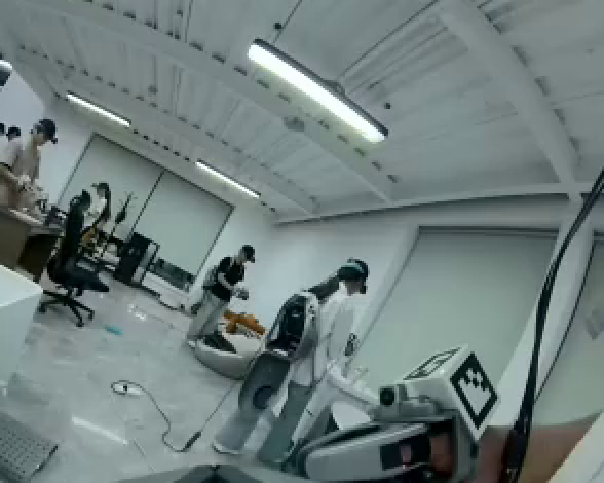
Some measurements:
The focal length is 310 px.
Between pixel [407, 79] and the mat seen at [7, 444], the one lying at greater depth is pixel [407, 79].
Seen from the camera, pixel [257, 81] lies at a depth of 3.03 metres.
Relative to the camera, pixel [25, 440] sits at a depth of 0.73 metres.
